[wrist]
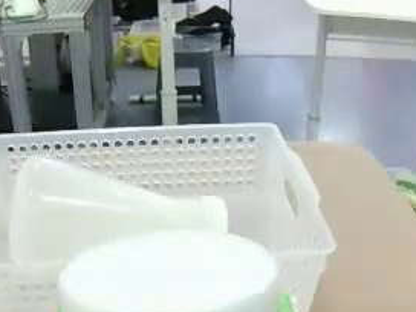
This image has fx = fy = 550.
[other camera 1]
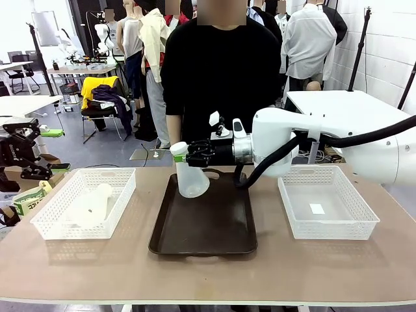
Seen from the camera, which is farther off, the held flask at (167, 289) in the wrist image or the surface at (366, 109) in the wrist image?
the surface at (366, 109) in the wrist image

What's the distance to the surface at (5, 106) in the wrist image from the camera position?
2.27 metres

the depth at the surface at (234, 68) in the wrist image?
3.71 metres

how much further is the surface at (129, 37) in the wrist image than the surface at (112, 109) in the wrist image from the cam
0.67 metres

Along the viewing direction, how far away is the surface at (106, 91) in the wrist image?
2.84 metres

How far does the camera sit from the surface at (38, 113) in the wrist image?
2.47 metres

